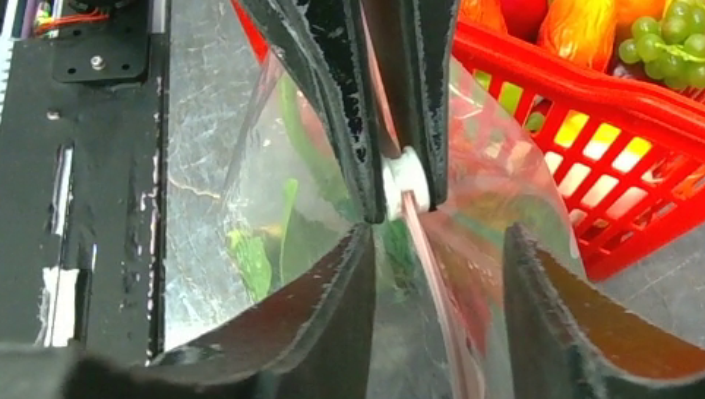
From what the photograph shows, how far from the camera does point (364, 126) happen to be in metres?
0.13

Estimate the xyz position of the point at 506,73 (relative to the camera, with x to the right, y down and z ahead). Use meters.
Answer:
(0.063, -0.051, 0.248)

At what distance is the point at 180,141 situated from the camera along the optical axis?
50.9 cm

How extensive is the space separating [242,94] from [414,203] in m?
0.41

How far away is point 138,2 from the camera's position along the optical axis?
0.56 meters

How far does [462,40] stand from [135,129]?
339mm

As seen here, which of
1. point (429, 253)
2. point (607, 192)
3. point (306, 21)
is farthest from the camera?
point (607, 192)

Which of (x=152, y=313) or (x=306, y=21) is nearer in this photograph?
(x=306, y=21)

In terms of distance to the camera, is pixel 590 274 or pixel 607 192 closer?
pixel 607 192

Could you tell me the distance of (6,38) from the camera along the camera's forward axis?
55.6 centimetres

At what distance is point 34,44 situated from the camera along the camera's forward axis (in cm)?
54.9

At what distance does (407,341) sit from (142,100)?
42.5 centimetres

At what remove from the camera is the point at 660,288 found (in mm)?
443

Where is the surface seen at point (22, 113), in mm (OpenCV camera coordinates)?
(-248, -67, 518)

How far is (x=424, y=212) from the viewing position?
0.493 feet

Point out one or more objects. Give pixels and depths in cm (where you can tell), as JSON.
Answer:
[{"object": "clear bag wall", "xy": [265, 176]}, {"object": "pink zipper strip", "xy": [445, 301], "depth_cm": 13.6}]

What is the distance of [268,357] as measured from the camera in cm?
7.7

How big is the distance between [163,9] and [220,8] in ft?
0.16
